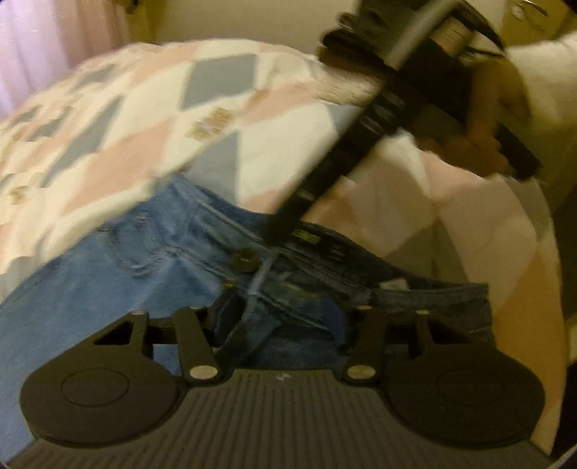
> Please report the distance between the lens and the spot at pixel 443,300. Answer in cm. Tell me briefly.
It's roughly 17.3 cm from the lens.
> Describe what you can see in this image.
A black gripper is over dark blue fabric, possibly a piece of clothing, next to a patterned cover with pale orange, cream and grey-blue patches, while another black gripper-like device reaches in from the upper right.
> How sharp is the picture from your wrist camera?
Somewhat blurry and grainy
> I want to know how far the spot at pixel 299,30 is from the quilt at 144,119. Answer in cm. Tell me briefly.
Around 130.2 cm.
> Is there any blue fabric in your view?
Yes, there is blue fabric in view.
